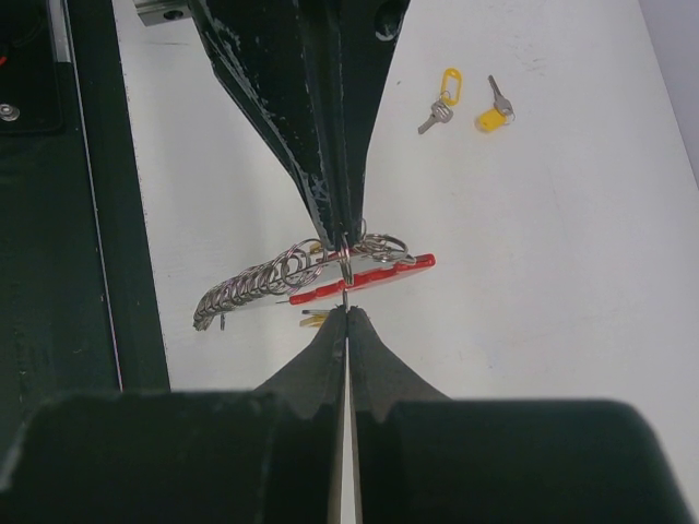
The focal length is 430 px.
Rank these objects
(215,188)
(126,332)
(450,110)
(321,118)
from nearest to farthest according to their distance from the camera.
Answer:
(321,118) → (126,332) → (215,188) → (450,110)

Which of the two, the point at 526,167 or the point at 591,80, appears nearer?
the point at 526,167

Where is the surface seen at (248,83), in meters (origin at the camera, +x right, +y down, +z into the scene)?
(-0.024, -0.043, 0.100)

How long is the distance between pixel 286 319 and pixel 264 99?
11.46 inches

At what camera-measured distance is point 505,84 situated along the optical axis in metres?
0.508

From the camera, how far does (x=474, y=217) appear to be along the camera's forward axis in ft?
1.511

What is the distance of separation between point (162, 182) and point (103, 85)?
9.9 cm

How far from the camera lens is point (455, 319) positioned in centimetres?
43.2

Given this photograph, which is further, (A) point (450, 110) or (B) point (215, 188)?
(A) point (450, 110)

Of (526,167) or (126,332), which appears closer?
(126,332)

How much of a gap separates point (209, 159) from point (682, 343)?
0.584m

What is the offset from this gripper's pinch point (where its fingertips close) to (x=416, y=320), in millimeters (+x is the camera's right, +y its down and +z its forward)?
(66, 34, 269)

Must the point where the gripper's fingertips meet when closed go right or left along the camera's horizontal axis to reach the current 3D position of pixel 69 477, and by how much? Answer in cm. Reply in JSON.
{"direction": "left", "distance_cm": 1.8}

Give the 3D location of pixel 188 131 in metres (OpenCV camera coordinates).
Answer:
(-0.146, -0.123, 0.382)

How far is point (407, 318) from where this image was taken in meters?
0.416

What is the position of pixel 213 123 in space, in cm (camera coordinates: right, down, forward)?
(-12.6, -13.2, 39.0)

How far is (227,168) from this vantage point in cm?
38.7

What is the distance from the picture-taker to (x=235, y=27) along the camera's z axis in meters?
0.089

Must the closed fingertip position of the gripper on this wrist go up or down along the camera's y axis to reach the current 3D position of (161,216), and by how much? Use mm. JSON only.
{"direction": "up", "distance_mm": 61}

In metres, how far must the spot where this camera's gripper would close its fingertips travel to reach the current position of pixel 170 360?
0.250

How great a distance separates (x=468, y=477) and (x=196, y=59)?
1.473 ft

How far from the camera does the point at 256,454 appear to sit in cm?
3.1

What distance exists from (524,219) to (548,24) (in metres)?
0.278

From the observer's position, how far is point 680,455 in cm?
48.8

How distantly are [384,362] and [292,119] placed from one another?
0.065 m

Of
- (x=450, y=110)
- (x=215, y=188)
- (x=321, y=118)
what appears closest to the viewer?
(x=321, y=118)

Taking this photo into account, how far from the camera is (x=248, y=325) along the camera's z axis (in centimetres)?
36.8
